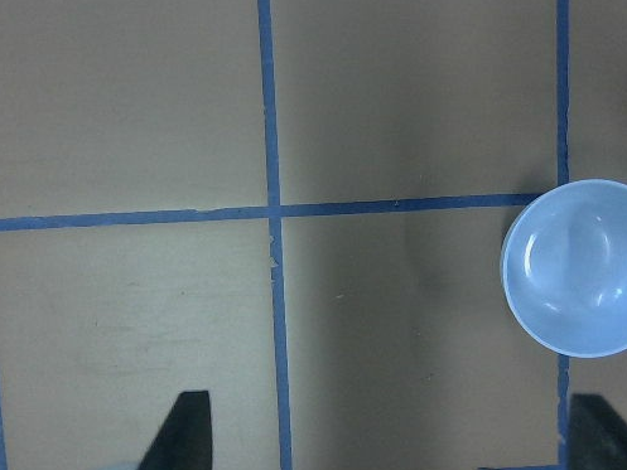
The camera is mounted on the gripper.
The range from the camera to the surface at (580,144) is 47.7 centimetres.
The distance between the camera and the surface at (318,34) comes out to 46.2 centimetres.
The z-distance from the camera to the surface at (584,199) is 46.0 centimetres.
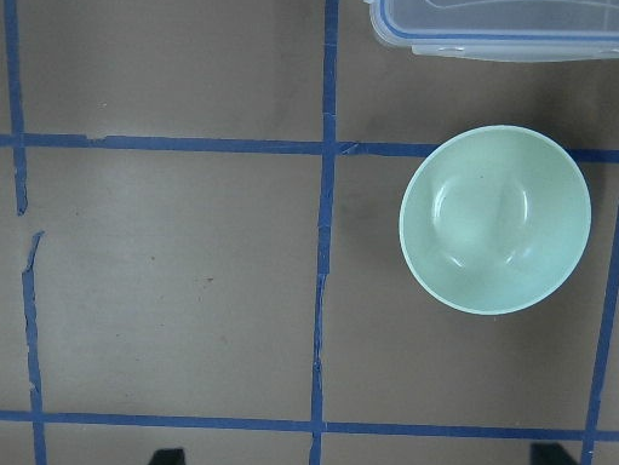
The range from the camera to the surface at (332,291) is 46.4 centimetres.
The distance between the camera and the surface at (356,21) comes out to 42.9 centimetres.
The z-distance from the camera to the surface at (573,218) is 40.5 centimetres.
